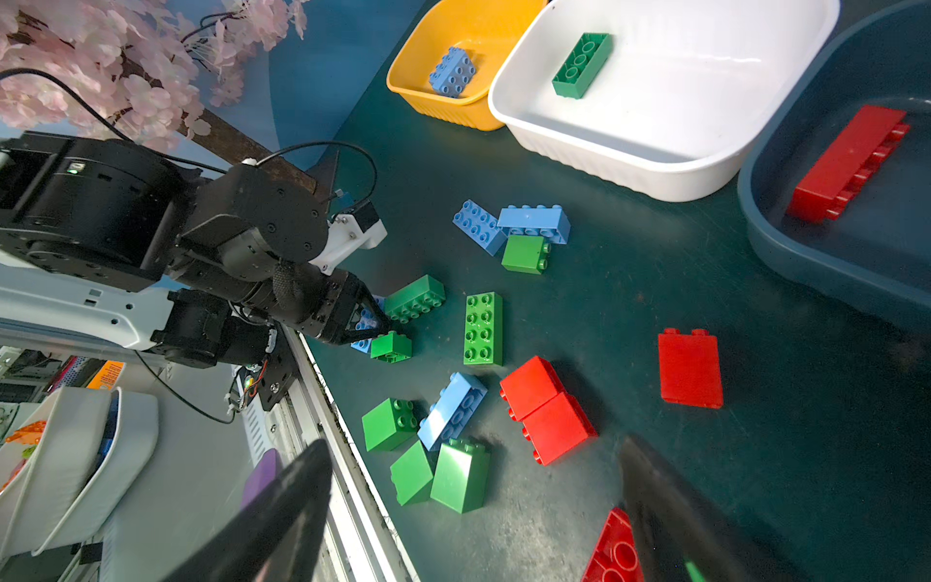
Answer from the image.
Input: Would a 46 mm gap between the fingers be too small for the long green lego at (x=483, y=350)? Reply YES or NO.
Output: NO
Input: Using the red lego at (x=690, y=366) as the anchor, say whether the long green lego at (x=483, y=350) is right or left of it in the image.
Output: left
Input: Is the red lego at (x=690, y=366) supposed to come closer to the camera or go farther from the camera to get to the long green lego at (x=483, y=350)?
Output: farther
